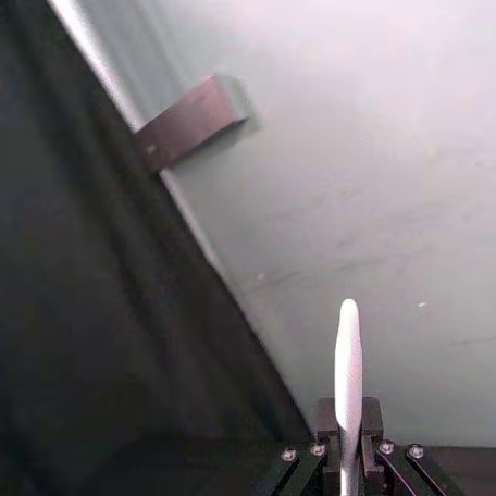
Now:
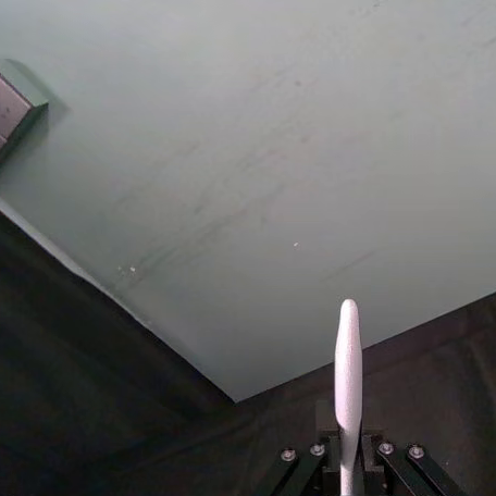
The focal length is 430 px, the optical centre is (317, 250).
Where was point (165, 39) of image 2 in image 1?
[369, 93]
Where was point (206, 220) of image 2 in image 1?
[345, 255]
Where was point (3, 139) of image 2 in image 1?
[200, 140]
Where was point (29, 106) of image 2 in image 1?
[233, 118]
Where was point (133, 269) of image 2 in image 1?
[261, 276]
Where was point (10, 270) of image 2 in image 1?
[164, 245]
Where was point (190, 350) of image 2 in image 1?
[284, 363]
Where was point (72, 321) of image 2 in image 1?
[197, 304]
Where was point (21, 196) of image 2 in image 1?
[192, 186]
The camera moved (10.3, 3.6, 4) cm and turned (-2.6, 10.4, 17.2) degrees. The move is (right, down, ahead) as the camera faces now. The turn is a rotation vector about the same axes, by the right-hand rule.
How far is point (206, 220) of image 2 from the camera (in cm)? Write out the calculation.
Match in image 1: (345, 255)
Lens distortion: small
Without the rotation = (345, 255) rotated by (2.6, -10.4, -17.2) degrees = (265, 239)
Shift in x = 265 - 206 = 59 px
Pixels from centre = 265 - 317 = -52 px
Depth = (focal length * move right - pixels from centre * move ahead) / shift = (430 * 10.3 - (-52) * 4) / 59 = (4429 - (-208)) / 59 = 4637 / 59 = 78.6 cm
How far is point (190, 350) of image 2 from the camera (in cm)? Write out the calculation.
Match in image 1: (284, 363)
Lens distortion: small
Without the rotation = (284, 363) rotated by (2.6, -10.4, -17.2) degrees = (239, 361)
Shift in x = 239 - 190 = 49 px
Pixels from centre = 239 - 317 = -78 px
Depth = (focal length * move right - pixels from centre * move ahead) / shift = (430 * 10.3 - (-78) * 4) / 49 = (4429 - (-312)) / 49 = 4741 / 49 = 96.8 cm
